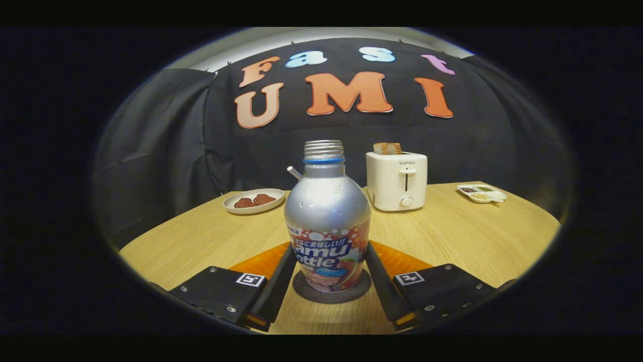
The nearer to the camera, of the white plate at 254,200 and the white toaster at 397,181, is the white toaster.
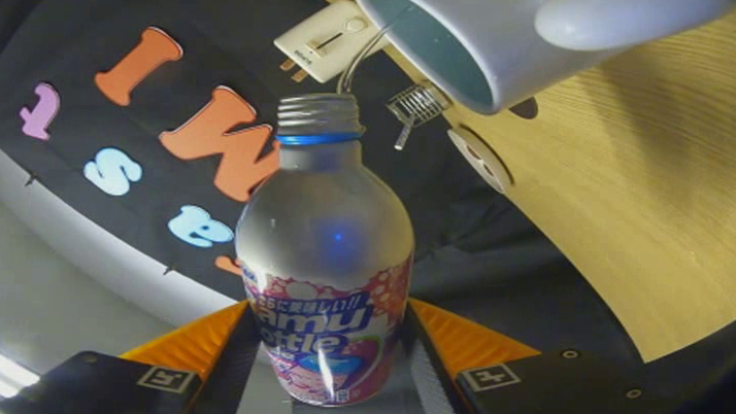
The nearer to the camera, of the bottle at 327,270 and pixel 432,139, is the bottle at 327,270.
